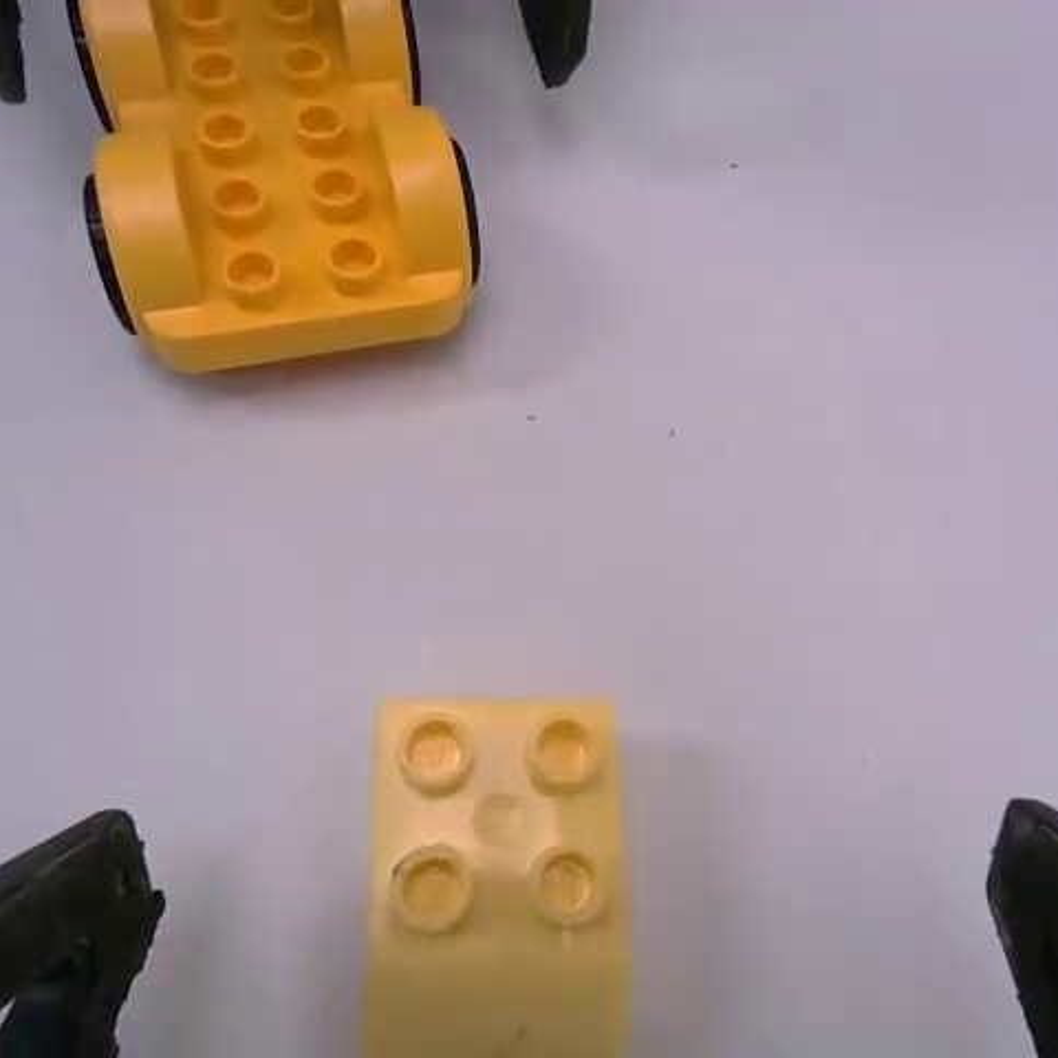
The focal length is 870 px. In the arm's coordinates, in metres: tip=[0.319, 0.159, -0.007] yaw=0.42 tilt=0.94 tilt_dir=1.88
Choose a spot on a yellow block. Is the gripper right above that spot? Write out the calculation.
Yellow block: at (499, 884)
Spot straight below the gripper: (559, 866)
Offset right in the picture ≈ -0.006 m
Offset up in the picture ≈ -0.002 m
Picture right, in the arm's axes = (cos(yaw), sin(yaw)) = (cos(0.42), sin(0.42)) = (0.913, 0.408)
Picture up, in the arm's axes = (-sin(yaw), cos(yaw)) = (-0.408, 0.913)
Move = offset right × picture right + offset up × picture up = -0.006 × (0.913, 0.408) + (-0.002) × (-0.408, 0.913) = (-0.005, -0.004) m
New position = tip + move = (0.319, 0.159) + (-0.005, -0.004) = (0.314, 0.155) m
Distance to move = √((-0.005)² + (-0.004)²) = 0.006 m
Lined up (within 0.02 m)? 0.006 < 0.02, so yes
